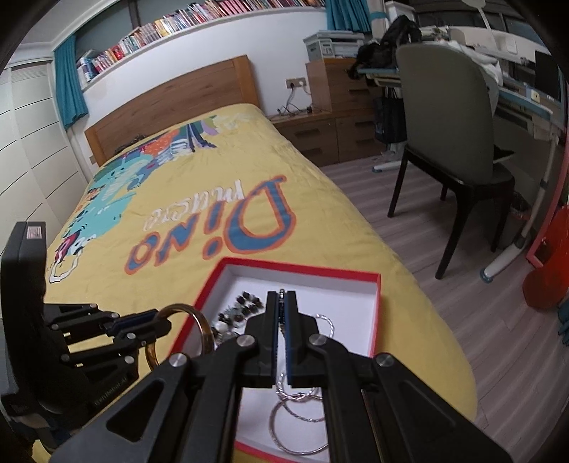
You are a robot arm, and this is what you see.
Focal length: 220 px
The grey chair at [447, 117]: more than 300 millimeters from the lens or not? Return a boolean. True
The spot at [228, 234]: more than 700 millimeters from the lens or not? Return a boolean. False
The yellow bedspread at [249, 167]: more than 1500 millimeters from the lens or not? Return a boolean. False
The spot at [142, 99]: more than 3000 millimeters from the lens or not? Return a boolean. False
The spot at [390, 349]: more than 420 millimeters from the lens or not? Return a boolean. False
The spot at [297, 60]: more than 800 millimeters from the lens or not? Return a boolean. True
